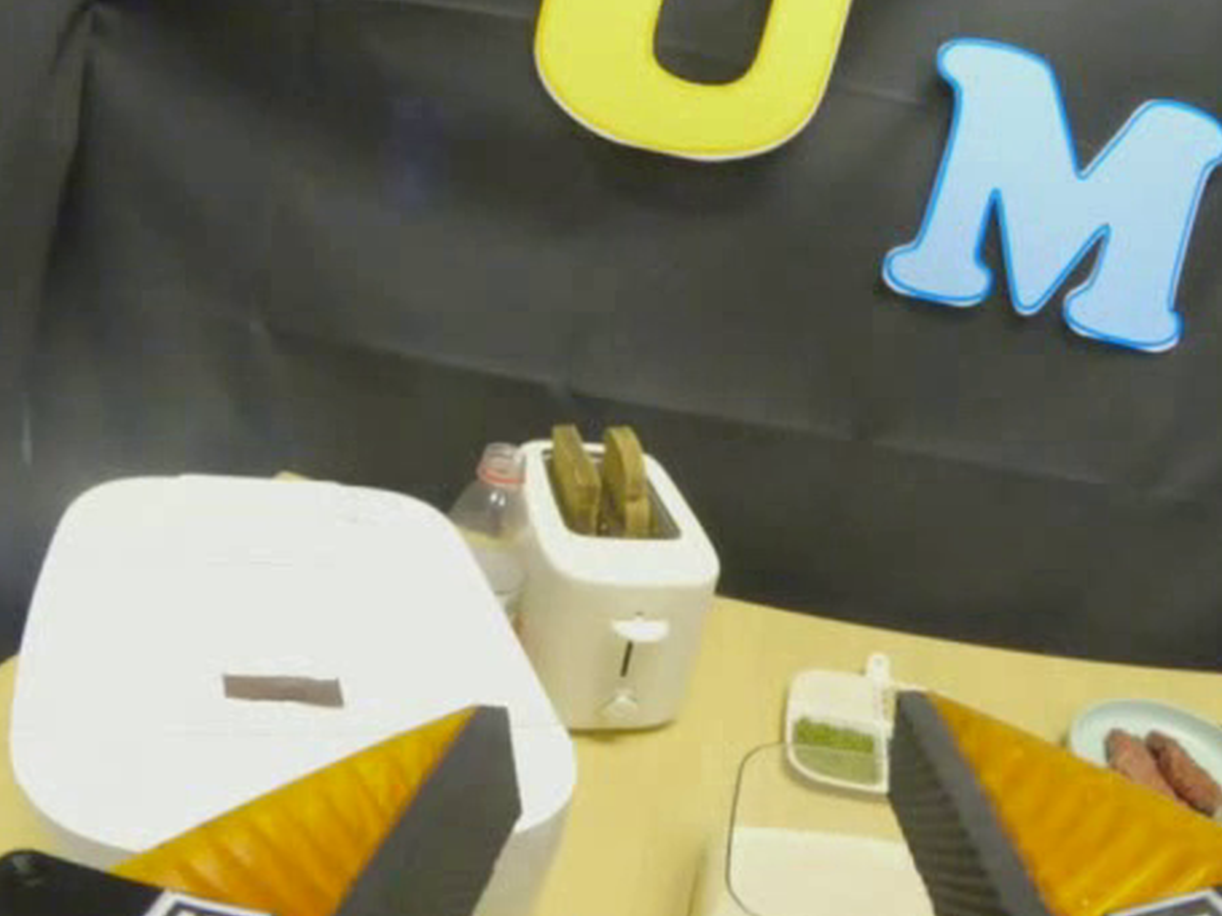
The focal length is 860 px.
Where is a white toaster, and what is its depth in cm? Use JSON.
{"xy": [611, 592], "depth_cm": 56.8}
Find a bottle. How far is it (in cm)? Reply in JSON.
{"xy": [492, 503], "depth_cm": 58.0}
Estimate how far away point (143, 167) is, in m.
0.73
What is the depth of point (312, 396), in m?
0.79
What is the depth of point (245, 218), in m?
0.75
